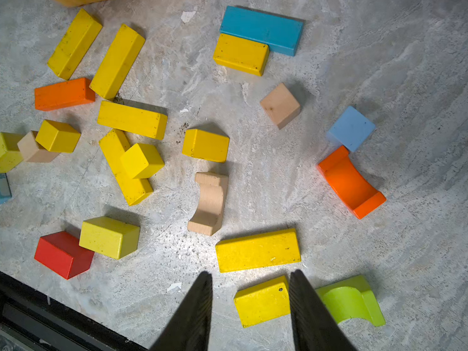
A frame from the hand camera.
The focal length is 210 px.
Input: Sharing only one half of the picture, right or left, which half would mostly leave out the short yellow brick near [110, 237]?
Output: Right.
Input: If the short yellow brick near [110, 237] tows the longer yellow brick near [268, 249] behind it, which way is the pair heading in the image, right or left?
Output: Left.
